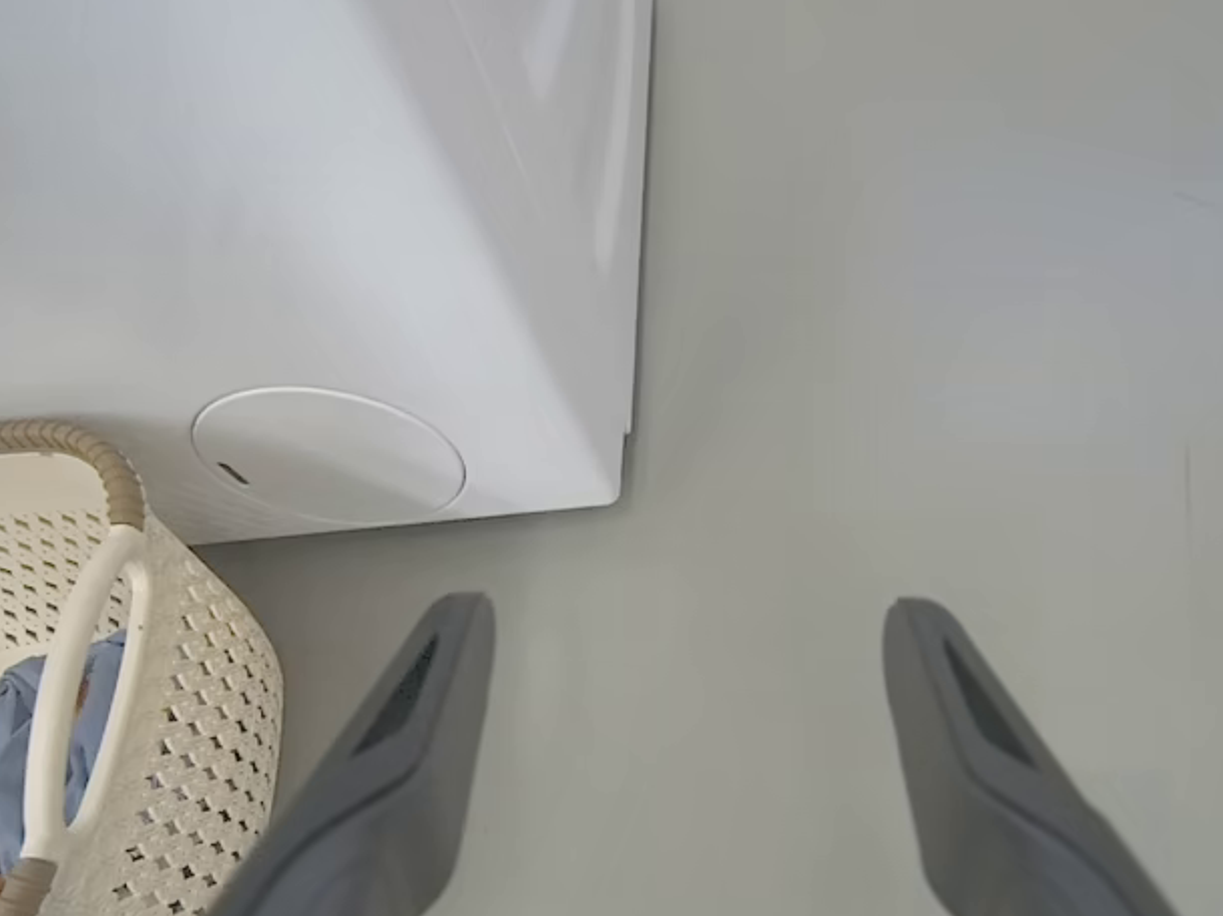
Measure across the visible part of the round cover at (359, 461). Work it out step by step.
Physical size: about 10.5 cm
Opposite edges: (191, 428), (463, 482)
Size in the image = sqrt((463 - 191)^2 + (482 - 428)^2) = 277 px
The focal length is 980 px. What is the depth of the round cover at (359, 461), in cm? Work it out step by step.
Distance = focal length * physical size / size in the image = 980 * 10.5 / 277 = 37.1 cm
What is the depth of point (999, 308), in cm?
44.6
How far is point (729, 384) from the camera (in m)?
0.461
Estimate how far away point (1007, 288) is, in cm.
45.1
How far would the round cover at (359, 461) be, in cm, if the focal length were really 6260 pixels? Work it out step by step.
Distance = focal length * physical size / size in the image = 6260 * 10.5 / 277 = 237.3 cm
